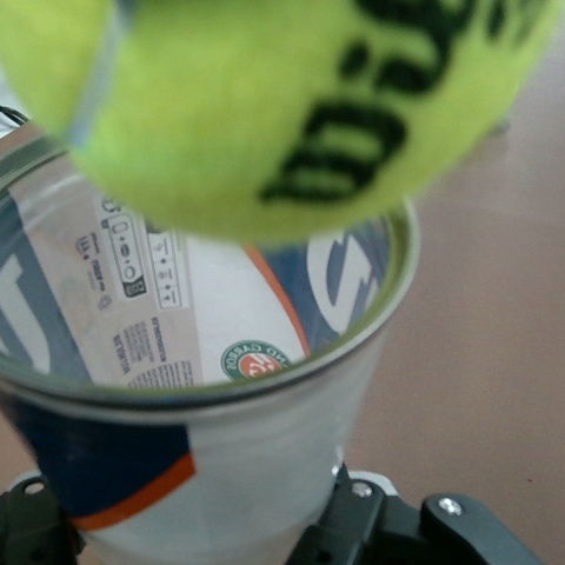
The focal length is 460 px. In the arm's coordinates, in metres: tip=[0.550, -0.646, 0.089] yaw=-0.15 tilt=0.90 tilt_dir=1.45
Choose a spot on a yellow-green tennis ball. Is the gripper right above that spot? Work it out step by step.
Yellow-green tennis ball: at (244, 120)
Where the gripper would land: (226, 539)
Gap right in the image ≈ 0.018 m
Gap up in the image ≈ -0.020 m, after correcting for the viewing angle (in raw pixels, the point is above the landing spot)
Image right, in the arm's axes = (cos(yaw), sin(yaw)) = (cos(-0.15), sin(-0.15)) = (0.989, -0.149)
Image up, in the arm's axes = (-sin(yaw), cos(yaw)) = (0.149, 0.989)
Move = gap right · image right + gap up · image up = 0.018 · (0.989, -0.149) + (-0.020) · (0.149, 0.989) = (0.015, -0.022) m
Goal = tip + move = (0.550, -0.646) + (0.015, -0.022) = (0.565, -0.668) m
Length of the move = √(0.015² + (-0.022)²) = 0.027 m
Lined up (within 0.02 m)? 0.027 ≥ 0.02, so no
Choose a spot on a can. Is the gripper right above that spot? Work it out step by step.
Can: at (179, 376)
Where the gripper would land: (226, 539)
Gap right in the image ≈ -0.012 m
Gap up in the image ≈ 0.031 m
Image right, in the arm's axes = (cos(yaw), sin(yaw)) = (cos(-0.15), sin(-0.15)) = (0.989, -0.149)
Image up, in the arm's axes = (-sin(yaw), cos(yaw)) = (0.149, 0.989)
Move = gap right · image right + gap up · image up = -0.012 · (0.989, -0.149) + 0.031 · (0.149, 0.989) = (-0.007, 0.032) m
Goal = tip + move = (0.550, -0.646) + (-0.007, 0.032) = (0.543, -0.614) m
Length of the move = √((-0.007)² + 0.032²) = 0.033 m
Lined up (within 0.02 m)? 0.033 ≥ 0.02, so no
